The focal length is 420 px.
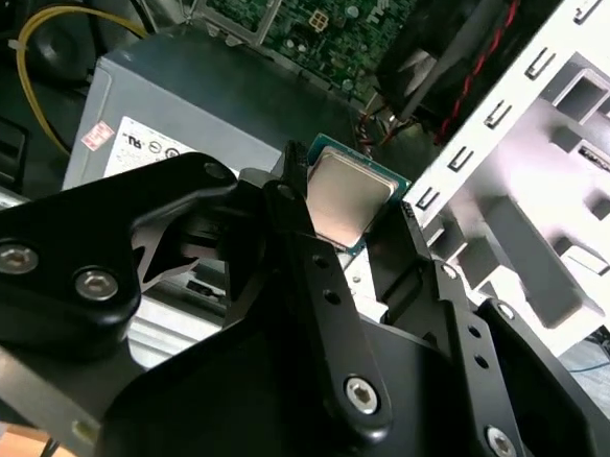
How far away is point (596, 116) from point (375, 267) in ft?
0.946

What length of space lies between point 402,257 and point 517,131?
25.7 centimetres

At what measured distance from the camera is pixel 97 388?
6.4 centimetres

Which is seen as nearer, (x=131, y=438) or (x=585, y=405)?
(x=131, y=438)

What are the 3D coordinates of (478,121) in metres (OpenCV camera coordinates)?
(0.068, -0.042, 0.160)

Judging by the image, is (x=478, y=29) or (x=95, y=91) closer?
(x=478, y=29)

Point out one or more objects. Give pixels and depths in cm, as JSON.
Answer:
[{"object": "cpu", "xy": [344, 206], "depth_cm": 15.5}]

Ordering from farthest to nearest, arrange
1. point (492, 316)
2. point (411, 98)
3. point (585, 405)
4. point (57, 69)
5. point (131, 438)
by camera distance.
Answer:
point (57, 69)
point (411, 98)
point (492, 316)
point (585, 405)
point (131, 438)

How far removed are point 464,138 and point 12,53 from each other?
1.062ft

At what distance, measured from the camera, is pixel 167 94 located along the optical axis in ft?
0.571

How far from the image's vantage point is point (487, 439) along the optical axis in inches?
2.69

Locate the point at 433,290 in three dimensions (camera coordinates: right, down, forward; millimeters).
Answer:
(35, 17, 111)

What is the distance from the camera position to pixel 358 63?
297 mm

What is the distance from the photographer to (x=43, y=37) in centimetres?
30.4

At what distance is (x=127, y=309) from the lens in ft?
0.218

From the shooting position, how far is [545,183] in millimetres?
355

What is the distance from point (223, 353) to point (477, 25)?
0.495 ft

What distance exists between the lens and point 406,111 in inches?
6.76
